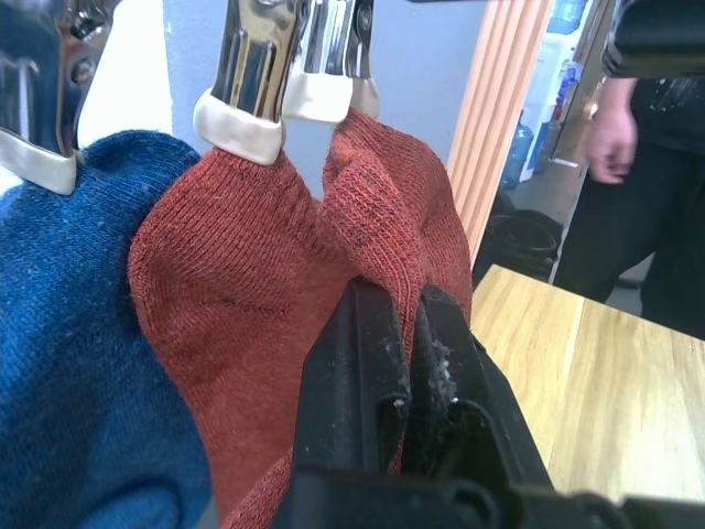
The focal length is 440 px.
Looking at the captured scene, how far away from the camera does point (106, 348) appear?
9.7 centimetres

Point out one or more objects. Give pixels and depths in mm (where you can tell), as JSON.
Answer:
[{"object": "rust-red sock", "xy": [253, 298], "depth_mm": 103}, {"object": "person", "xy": [650, 121]}, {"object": "blue sock", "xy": [65, 330], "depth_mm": 89}]

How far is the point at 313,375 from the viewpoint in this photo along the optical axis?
0.215ft

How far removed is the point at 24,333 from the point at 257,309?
0.048 metres

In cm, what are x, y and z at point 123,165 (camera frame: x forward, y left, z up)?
(10.2, 5.4, 2.3)

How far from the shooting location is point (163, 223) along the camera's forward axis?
89 millimetres

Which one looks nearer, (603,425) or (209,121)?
(209,121)

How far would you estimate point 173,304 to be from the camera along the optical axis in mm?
98

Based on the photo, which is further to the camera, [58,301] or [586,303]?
[586,303]

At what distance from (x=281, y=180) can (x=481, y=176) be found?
0.313 meters

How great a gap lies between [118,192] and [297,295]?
0.047 m

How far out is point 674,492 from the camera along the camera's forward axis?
25.6 centimetres

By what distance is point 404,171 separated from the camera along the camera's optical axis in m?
0.103

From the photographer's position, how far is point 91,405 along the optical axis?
0.329 feet

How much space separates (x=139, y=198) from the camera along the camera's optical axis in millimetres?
97

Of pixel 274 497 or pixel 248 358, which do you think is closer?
pixel 274 497

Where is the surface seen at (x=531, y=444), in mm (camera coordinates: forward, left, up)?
(62, -26, -26)

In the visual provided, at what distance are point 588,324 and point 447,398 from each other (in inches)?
15.25
